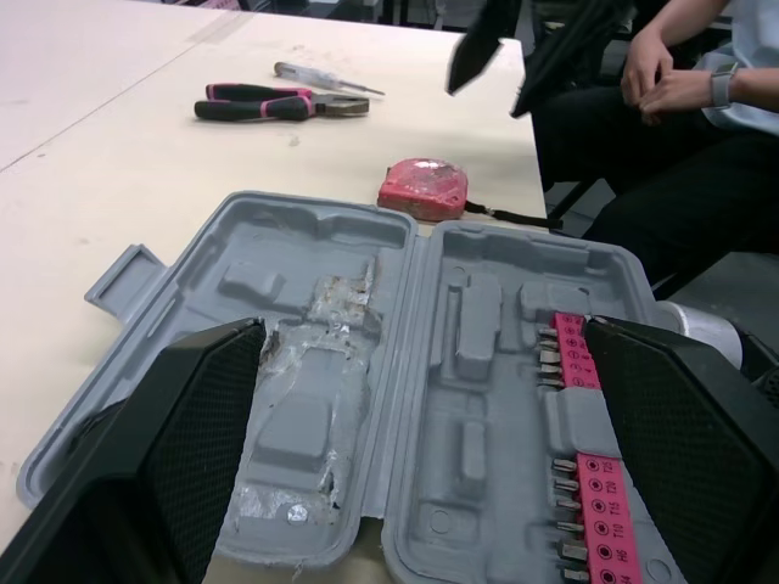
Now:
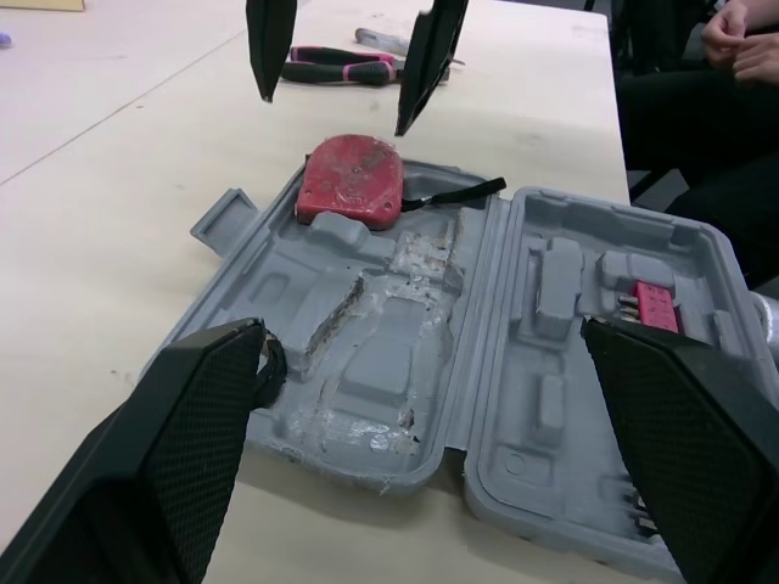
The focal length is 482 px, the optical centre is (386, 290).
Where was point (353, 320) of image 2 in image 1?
[269, 378]
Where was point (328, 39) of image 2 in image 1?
[245, 75]
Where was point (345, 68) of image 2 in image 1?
[262, 105]
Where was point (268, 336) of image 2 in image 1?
hidden
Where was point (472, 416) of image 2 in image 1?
[392, 476]
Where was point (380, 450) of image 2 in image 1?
[298, 522]
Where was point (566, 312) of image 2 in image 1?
[485, 352]
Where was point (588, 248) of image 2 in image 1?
[507, 281]
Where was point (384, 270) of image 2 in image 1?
[301, 320]
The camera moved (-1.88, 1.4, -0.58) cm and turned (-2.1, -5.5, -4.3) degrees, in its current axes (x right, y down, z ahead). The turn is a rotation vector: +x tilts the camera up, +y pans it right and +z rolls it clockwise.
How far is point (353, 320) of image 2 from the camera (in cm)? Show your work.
Match in image 1: (269, 378)
Lens distortion: small
Corrected for the turn = (269, 378) rotated by (2.1, 5.5, 4.3) degrees = (312, 351)
Shift in x = 312 − 353 = -41 px
Pixels from centre = 312 − 386 = -74 px
Depth = (focal length × move right − pixels from centre × move ahead) / shift = (482 × (-1.88) − (-74) × (-0.58)) / (-41) = (-906.16 − 42.92) / (-41) = -949.08 / (-41) = 23.1 cm
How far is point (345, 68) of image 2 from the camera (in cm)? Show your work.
Match in image 1: (262, 105)
Lens distortion: small
Corrected for the turn = (262, 105) rotated by (2.1, 5.5, 4.3) degrees = (323, 81)
Shift in x = 323 − 345 = -22 px
Pixels from centre = 323 − 386 = -63 px
Depth = (focal length × move right − pixels from centre × move ahead) / shift = (482 × (-1.88) − (-63) × (-0.58)) / (-22) = (-906.16 − 36.54) / (-22) = -942.7 / (-22) = 42.9 cm
